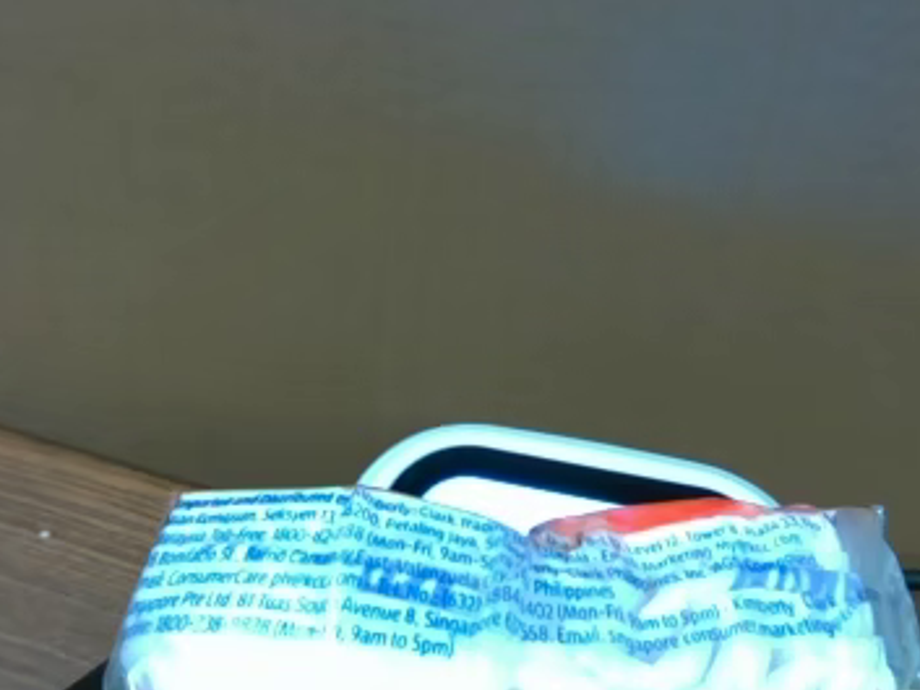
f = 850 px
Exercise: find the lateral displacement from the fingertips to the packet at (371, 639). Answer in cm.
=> 1.0 left
